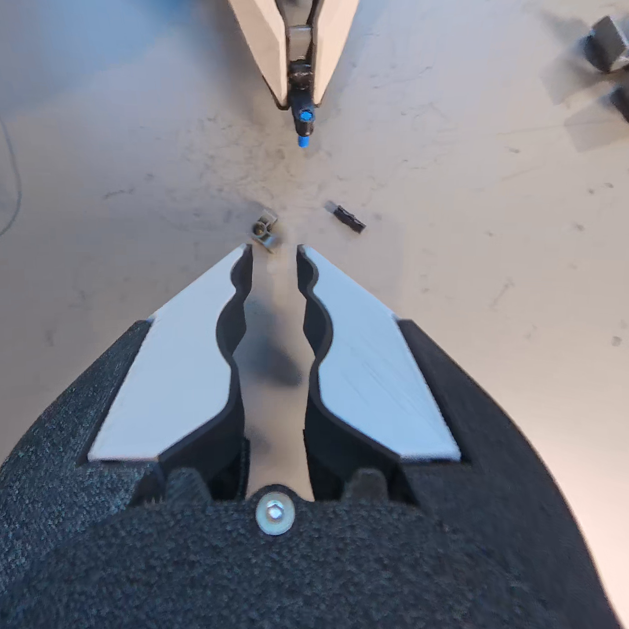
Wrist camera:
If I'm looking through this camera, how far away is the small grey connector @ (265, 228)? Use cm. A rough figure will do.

Approximately 16 cm.

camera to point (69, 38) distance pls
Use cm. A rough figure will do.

Close to 15 cm.

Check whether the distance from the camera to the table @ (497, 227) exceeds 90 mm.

Yes.

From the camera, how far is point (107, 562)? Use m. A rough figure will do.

About 0.05 m.

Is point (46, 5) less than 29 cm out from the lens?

Yes.

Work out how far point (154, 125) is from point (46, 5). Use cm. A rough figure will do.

I get 9 cm.

